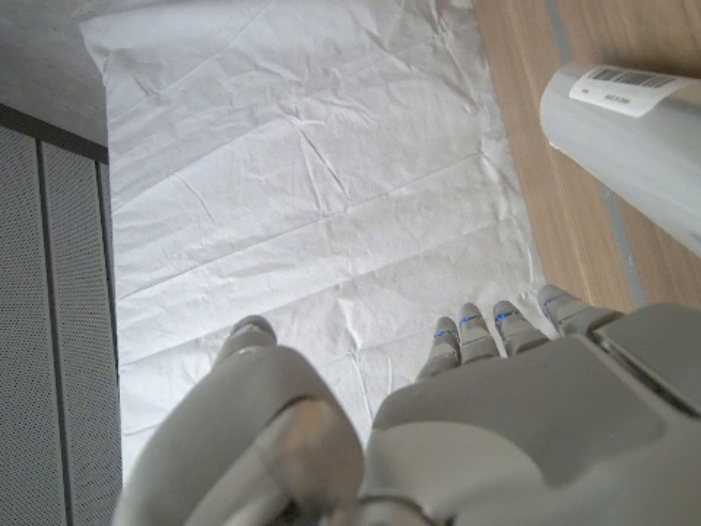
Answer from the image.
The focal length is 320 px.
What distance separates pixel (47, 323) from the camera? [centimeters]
128.8
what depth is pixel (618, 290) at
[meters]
0.234
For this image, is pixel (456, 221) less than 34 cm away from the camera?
no
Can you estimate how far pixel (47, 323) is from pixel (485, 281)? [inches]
59.5
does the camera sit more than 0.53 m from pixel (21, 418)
yes
